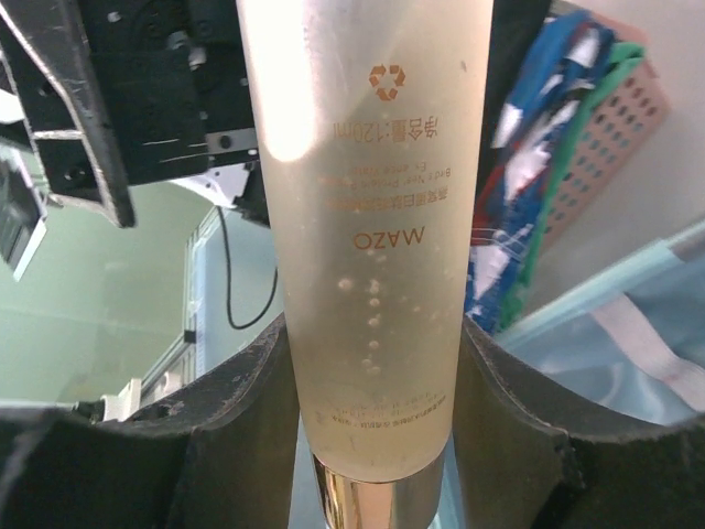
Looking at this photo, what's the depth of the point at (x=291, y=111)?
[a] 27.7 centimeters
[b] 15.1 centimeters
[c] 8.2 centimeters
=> c
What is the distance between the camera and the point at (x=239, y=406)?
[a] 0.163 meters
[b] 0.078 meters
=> b
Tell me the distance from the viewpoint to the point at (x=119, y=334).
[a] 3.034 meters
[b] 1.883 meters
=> b
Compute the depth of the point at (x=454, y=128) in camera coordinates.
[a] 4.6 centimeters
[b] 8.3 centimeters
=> b
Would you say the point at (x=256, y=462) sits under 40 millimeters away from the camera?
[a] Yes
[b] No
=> b
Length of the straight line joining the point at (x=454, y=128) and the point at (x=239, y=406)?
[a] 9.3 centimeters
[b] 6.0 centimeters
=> b
